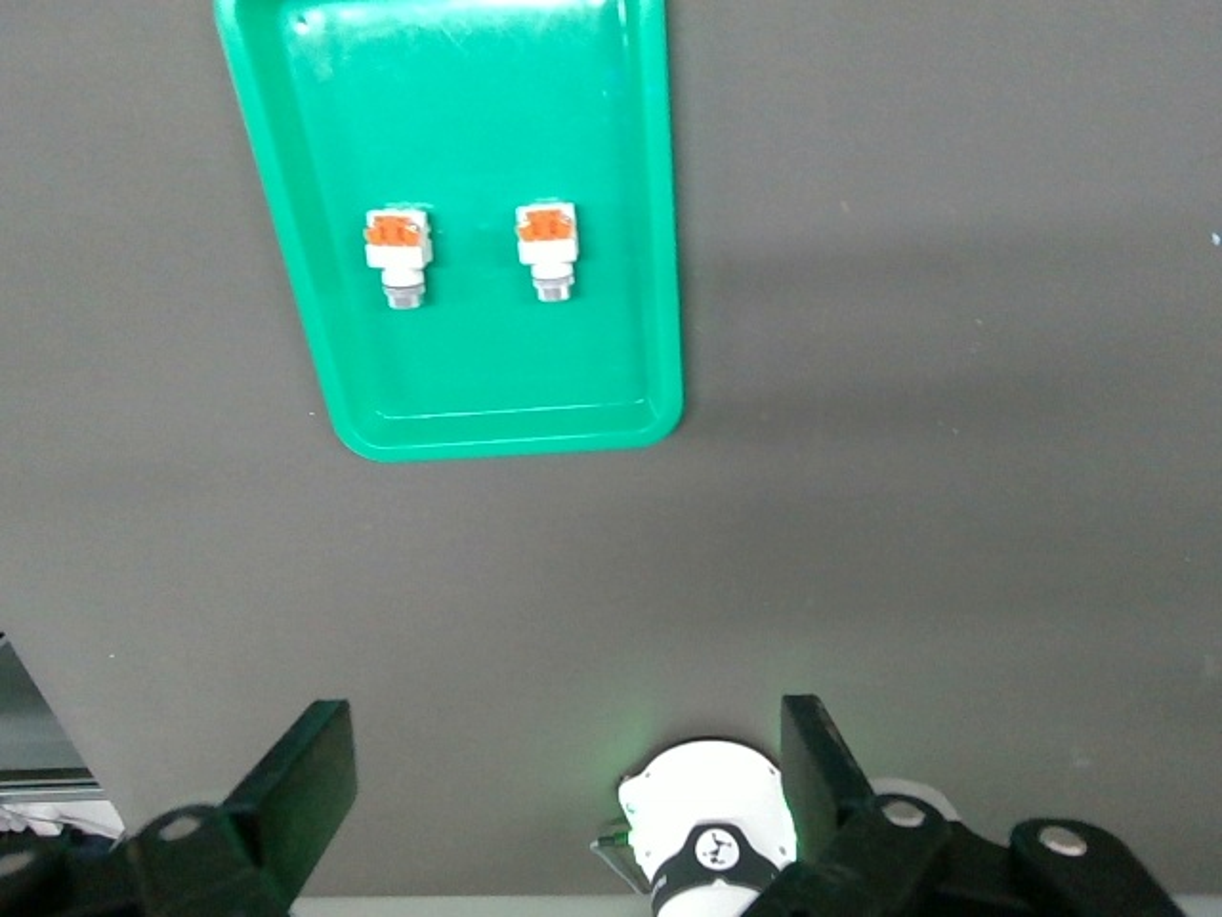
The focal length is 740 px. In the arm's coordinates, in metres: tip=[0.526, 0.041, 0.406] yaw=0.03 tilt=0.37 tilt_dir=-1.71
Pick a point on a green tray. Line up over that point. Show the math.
Green tray: pixel (461, 109)
Where the gripper would land: (636, 303)
Error right in the picture ≈ -0.114 m
Error up in the picture ≈ 0.129 m
Picture right, in the arm's axes = (cos(yaw), sin(yaw)) = (cos(0.03), sin(0.03)) = (1.000, 0.030)
Picture up, in the arm's axes = (-sin(yaw), cos(yaw)) = (-0.030, 1.000)
Move = error right * picture right + error up * picture up = -0.114 * (1.000, 0.030) + 0.129 * (-0.030, 1.000) = (-0.118, 0.126) m
Target = tip + move = (0.526, 0.041) + (-0.118, 0.126) = (0.408, 0.167) m
Length of the move = sqrt((-0.118)^2 + 0.126^2) = 0.173 m
Already lined up (within 0.02 m)? 0.173 >= 0.02, so no
